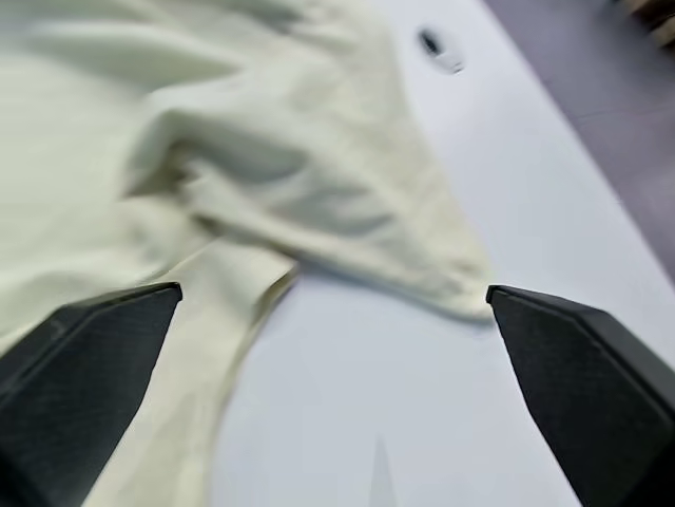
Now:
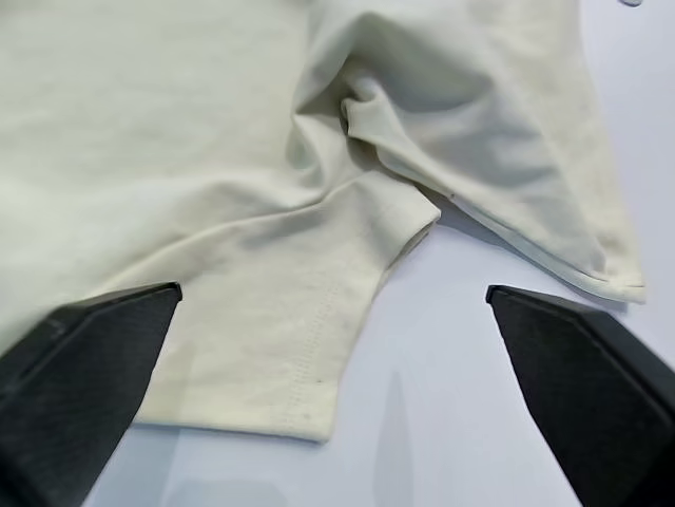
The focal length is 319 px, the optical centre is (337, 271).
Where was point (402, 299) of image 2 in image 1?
[278, 354]
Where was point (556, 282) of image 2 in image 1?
[424, 309]
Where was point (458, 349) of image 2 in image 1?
[341, 392]
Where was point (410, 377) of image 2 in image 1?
[294, 433]
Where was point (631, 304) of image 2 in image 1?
hidden
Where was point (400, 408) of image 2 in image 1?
[285, 468]
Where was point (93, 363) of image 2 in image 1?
on the gripper
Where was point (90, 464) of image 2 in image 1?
on the gripper
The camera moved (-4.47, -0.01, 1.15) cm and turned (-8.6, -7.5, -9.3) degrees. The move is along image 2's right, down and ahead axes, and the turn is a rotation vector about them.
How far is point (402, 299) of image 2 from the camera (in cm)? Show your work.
In image 1: (278, 354)
Lens distortion: small
With the camera's turn undone = (278, 354) rotated by (8.6, 7.5, 9.3) degrees = (313, 297)
Disparity in x = 313 - 402 = -89 px
Pixels from centre = 313 - 337 = -24 px
Depth = (focal length * move right - pixels from centre * move ahead) / disparity = (319 * (-4.47) - (-24) * 1.15) / (-89) = (-1425.93 - (-27.6)) / (-89) = -1398.33 / (-89) = 15.7 cm
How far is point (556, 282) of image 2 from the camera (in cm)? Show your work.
In image 1: (424, 309)
Lens distortion: small
With the camera's turn undone = (424, 309) rotated by (8.6, 7.5, 9.3) degrees = (466, 279)
Disparity in x = 466 - 556 = -90 px
Pixels from centre = 466 - 337 = 129 px
Depth = (focal length * move right - pixels from centre * move ahead) / disparity = (319 * (-4.47) - 129 * 1.15) / (-90) = (-1425.93 - 148.35) / (-90) = -1574.28 / (-90) = 17.5 cm
